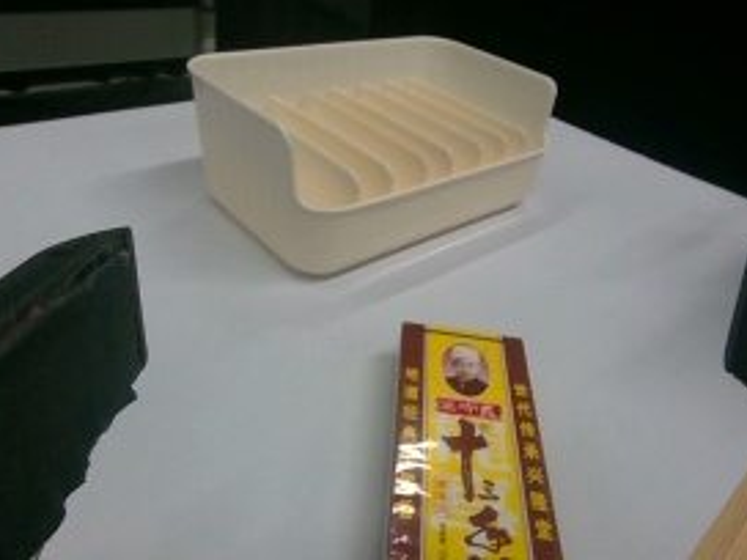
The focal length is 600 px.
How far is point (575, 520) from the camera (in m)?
0.235
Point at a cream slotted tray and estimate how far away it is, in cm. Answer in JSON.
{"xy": [377, 138], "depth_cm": 38.2}
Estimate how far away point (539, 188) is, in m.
0.490
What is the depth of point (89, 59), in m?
1.734
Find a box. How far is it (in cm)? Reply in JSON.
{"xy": [473, 509], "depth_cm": 20.5}
